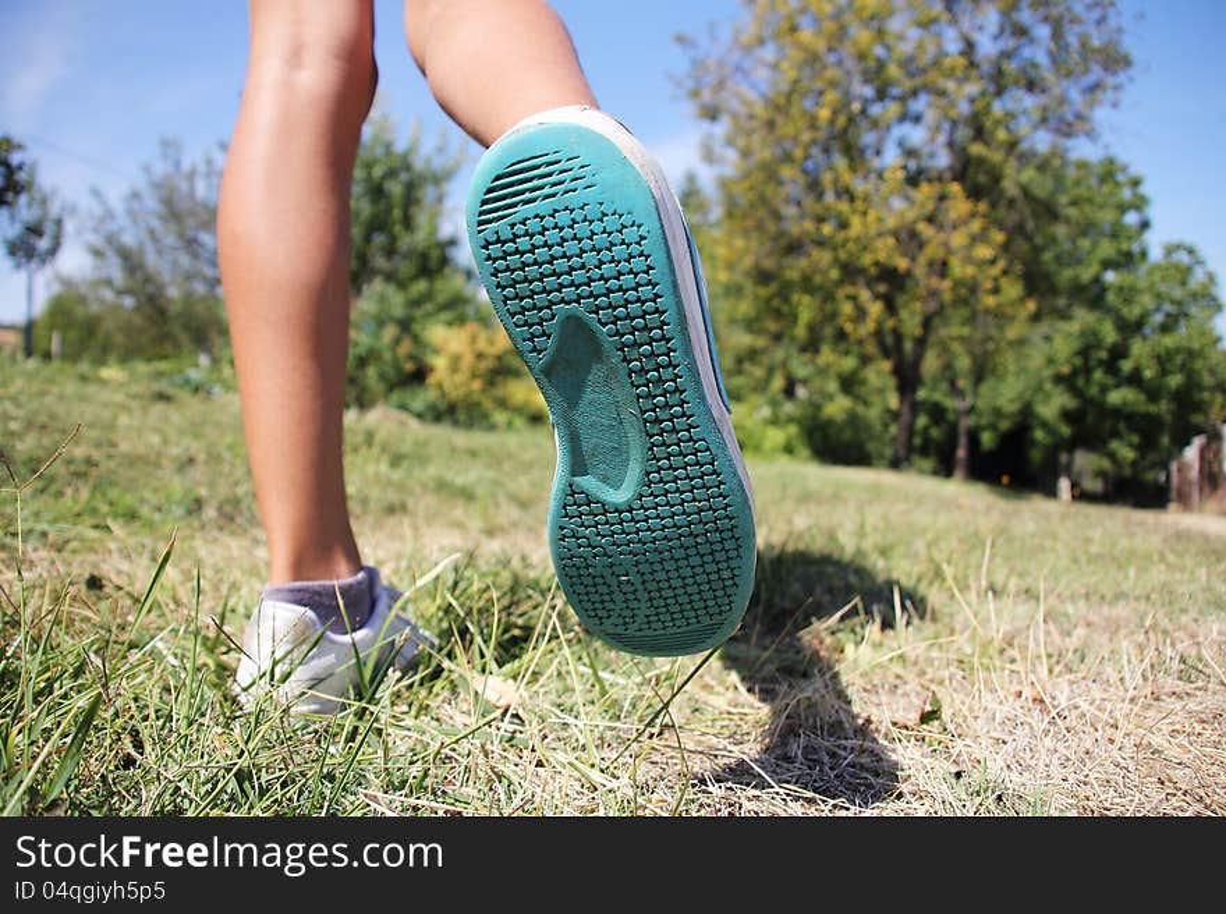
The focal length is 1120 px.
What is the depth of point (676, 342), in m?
0.766
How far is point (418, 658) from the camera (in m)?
0.981
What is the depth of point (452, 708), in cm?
90.2
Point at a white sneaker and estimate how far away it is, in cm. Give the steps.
Pixel: (322, 652)
Edges: (236, 675), (424, 631)
Size in the image = sqrt((424 - 236)^2 + (675 - 631)^2) = 193 px
Real size: about 15.0 cm
Depth = focal length * real size / size in the image = 1120 * 15.0 / 193 = 87.0 cm
